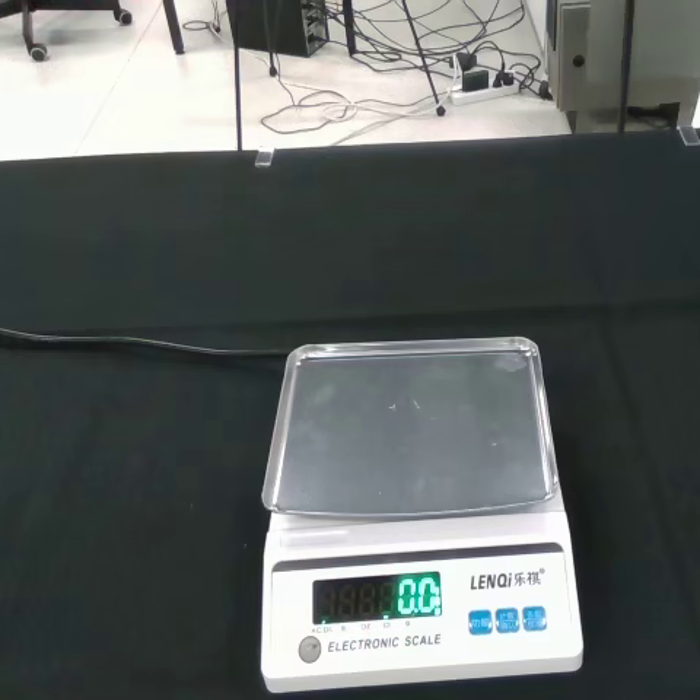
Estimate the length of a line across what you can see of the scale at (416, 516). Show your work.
Real span ≈ 18.4 cm
Opposite edges: (270, 520), (562, 500)
Apparent span = √((562 - 270)² + (520 - 500)²) = 293 px
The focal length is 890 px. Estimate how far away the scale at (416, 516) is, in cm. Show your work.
Distance from the camera = focal length × real span / apparent span = 890 × 18.4 / 293 = 55.9 cm
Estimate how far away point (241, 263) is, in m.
0.873
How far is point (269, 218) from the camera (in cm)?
93.5
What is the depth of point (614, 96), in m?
2.485
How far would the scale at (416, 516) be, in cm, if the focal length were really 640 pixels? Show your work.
Distance from the camera = focal length × real span / apparent span = 640 × 18.4 / 293 = 40.2 cm
